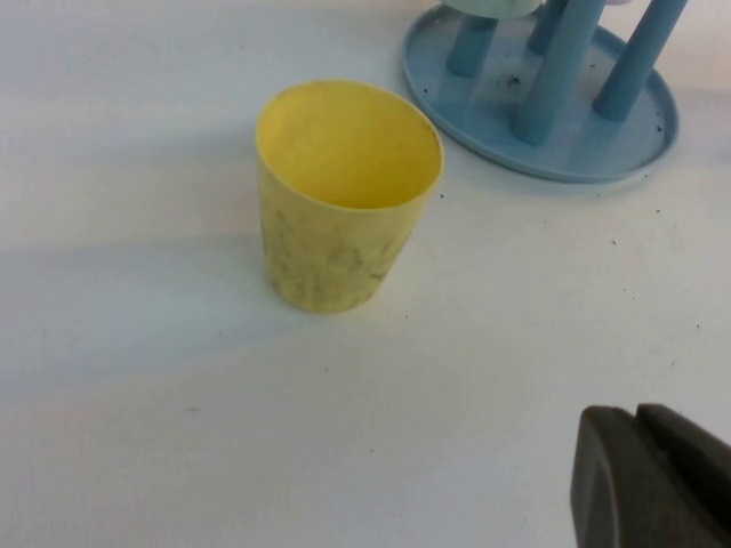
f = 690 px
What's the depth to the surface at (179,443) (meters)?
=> 0.296 meters.
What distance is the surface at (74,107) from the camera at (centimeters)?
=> 40.8 centimeters.
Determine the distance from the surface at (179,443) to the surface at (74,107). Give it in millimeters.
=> 224 millimeters.
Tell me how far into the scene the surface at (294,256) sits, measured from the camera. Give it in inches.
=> 11.5 inches.
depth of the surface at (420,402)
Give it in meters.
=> 0.316 meters.
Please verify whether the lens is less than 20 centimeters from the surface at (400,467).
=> No.
